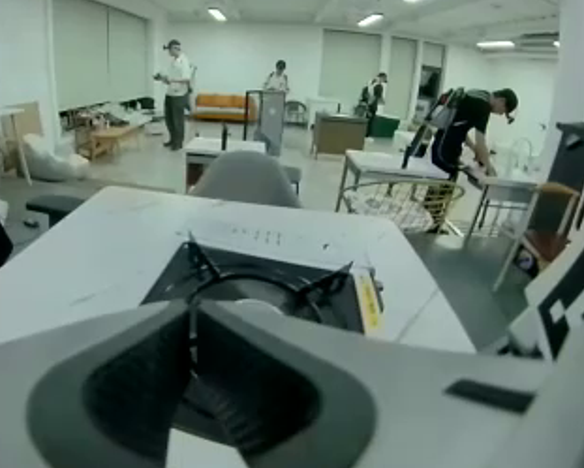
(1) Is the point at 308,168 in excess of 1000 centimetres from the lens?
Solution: no
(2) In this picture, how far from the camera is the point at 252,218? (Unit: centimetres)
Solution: 60.0 centimetres
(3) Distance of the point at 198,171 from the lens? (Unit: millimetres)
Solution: 2043 millimetres
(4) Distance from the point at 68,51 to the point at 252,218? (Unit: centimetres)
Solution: 418.1 centimetres
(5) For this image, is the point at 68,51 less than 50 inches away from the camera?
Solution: no
